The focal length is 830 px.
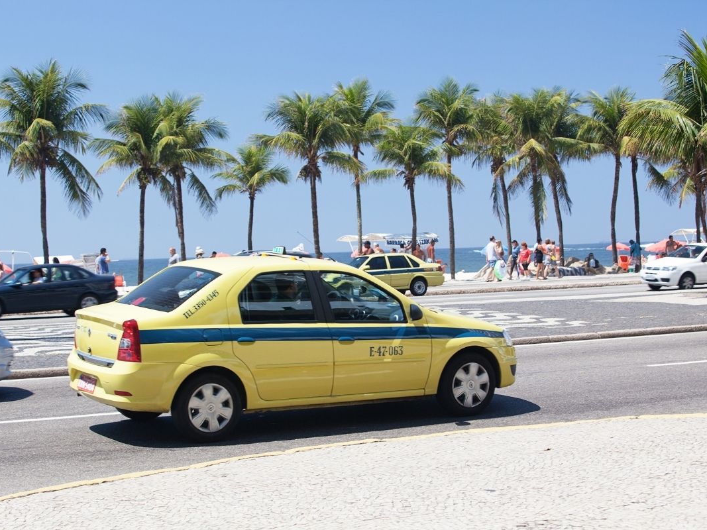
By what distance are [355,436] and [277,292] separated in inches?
59.6

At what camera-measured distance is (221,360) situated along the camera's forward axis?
23.6 feet

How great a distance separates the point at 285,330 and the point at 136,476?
221 centimetres

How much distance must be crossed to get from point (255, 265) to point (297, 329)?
70cm

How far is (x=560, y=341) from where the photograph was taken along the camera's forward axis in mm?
14575

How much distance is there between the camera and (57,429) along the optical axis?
7.99m

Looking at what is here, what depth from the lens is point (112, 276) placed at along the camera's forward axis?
22.4 metres

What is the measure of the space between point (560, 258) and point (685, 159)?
86.1 feet

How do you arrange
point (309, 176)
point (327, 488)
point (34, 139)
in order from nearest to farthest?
point (327, 488) < point (34, 139) < point (309, 176)

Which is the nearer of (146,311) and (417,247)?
(146,311)

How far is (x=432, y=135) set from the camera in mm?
47037

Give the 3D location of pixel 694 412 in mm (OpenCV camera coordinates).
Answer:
(3475, 1504, 8457)

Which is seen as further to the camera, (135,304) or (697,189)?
(697,189)

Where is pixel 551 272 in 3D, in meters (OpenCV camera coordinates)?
(9.97, 0.38, 41.70)

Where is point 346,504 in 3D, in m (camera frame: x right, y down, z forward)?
(-0.04, 1.44, 4.98)

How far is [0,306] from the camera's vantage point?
20.7 m

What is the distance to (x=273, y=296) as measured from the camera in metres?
7.65

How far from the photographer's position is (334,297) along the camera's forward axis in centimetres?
793

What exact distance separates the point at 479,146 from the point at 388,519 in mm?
47499

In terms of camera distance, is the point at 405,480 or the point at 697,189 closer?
the point at 405,480

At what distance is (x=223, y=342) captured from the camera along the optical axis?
7.23m

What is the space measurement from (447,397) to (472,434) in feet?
4.52

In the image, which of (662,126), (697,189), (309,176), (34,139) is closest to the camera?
(662,126)
